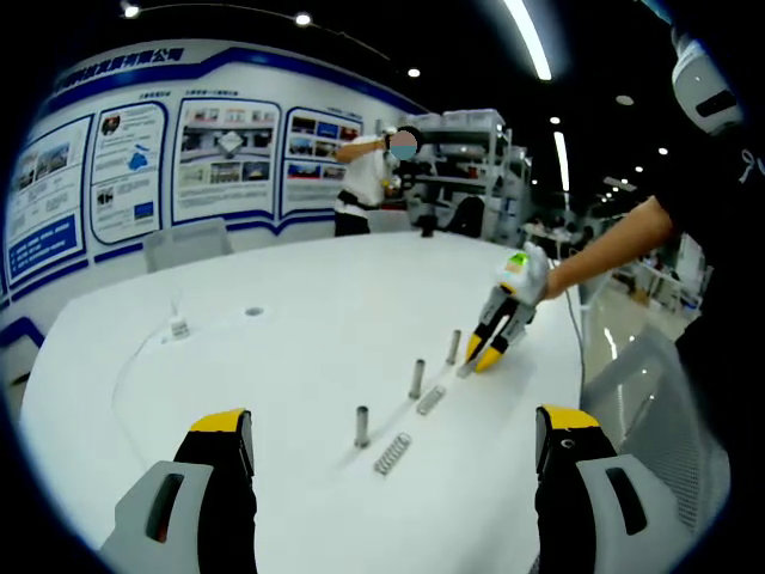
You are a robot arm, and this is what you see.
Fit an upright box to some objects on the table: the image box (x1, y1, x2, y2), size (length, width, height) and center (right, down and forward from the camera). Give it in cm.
- metal cylinder: [354, 405, 369, 448], [0.9, 0.9, 5.7], [-2.1, 14.2, 22.3] cm

